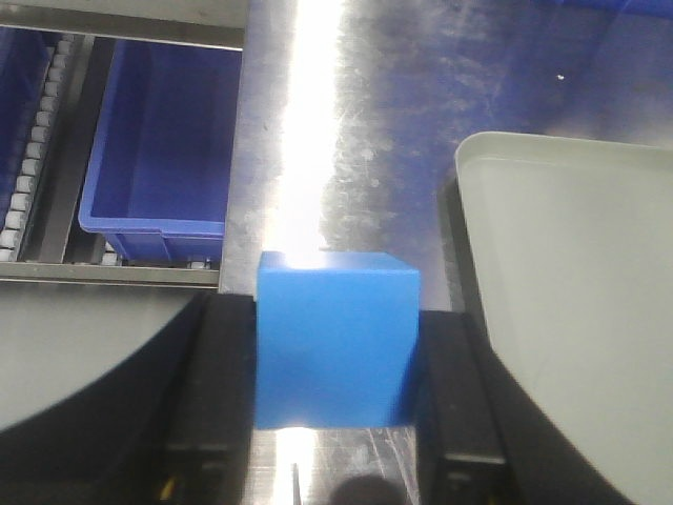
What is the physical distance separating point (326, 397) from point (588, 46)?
0.46 meters

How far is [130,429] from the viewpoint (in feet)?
0.22

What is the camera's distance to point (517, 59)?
1.425ft

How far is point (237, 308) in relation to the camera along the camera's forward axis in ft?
0.38

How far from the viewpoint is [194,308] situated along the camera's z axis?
4.37 inches

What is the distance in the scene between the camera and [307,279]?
0.336 feet

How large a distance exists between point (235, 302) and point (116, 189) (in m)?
0.84

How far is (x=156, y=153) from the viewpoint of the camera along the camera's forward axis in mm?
1033

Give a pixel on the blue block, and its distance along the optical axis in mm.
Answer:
(333,337), 107 mm

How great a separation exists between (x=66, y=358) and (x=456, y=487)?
1.11 meters

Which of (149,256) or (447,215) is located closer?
(447,215)

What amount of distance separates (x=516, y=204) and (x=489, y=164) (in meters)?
0.04

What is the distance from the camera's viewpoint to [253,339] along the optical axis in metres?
0.10

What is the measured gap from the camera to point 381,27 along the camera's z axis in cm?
43.6

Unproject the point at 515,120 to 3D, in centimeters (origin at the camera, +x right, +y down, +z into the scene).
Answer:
(14.0, -8.0, 39.2)

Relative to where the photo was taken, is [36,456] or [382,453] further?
[382,453]

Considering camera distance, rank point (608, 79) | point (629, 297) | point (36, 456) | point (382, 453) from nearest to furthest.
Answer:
point (36, 456), point (382, 453), point (629, 297), point (608, 79)

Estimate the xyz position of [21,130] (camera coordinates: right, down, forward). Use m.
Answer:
(-0.587, -0.184, 1.005)
